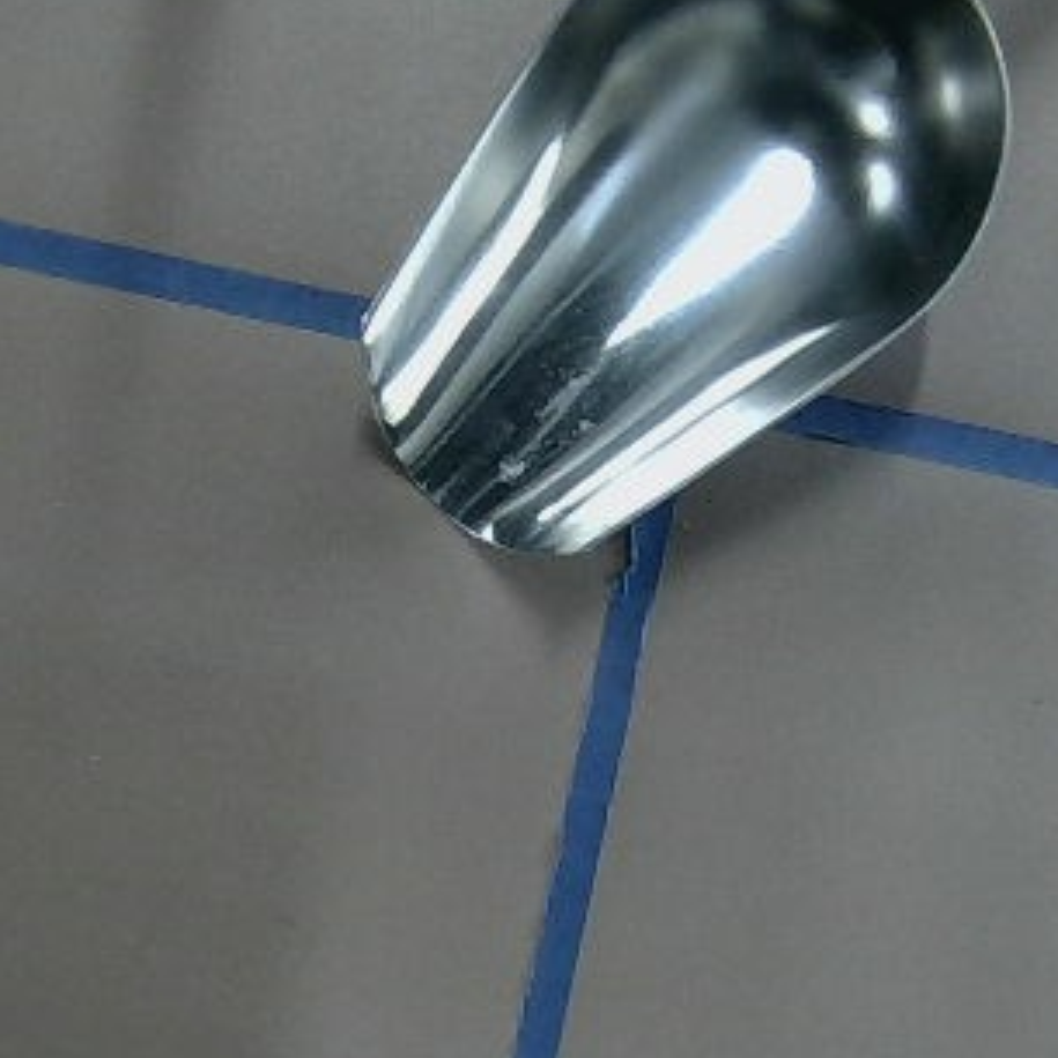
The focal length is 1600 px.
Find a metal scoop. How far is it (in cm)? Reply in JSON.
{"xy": [698, 202], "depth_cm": 34.4}
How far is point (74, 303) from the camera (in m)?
0.367
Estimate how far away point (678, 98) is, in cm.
34.3
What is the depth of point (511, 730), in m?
0.368
